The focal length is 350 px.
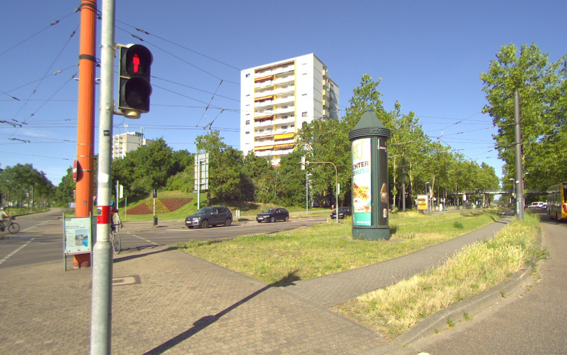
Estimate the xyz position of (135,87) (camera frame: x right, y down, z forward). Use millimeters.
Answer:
(-1311, -760, 3027)

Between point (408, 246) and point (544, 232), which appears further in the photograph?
point (544, 232)

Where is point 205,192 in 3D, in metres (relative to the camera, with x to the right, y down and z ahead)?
(-13.37, 2.44, 58.40)

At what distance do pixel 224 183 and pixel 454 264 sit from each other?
44.2 m

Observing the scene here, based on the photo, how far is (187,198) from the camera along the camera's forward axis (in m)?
56.0

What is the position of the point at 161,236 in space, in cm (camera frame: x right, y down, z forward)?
(-616, 288, 1713)

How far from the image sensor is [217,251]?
10345mm

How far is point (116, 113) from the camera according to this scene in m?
3.02

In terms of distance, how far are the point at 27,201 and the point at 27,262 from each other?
78.0m

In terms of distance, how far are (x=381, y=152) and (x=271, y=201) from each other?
47419 mm

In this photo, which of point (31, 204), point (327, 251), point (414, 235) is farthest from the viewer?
point (31, 204)

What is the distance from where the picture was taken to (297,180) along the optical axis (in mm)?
67645

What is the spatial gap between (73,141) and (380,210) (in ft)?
35.9

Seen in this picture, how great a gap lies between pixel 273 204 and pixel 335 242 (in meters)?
47.6

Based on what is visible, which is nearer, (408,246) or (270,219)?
(408,246)

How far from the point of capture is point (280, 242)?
12.9 metres

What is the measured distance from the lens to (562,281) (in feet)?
22.0

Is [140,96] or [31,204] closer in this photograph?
[140,96]

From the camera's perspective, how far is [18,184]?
53.4m

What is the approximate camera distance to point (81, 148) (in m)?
8.88

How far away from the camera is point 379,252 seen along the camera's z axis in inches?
396

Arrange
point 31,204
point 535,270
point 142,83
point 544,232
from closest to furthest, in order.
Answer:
point 142,83 < point 535,270 < point 544,232 < point 31,204

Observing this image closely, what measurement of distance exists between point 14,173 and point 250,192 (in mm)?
37533
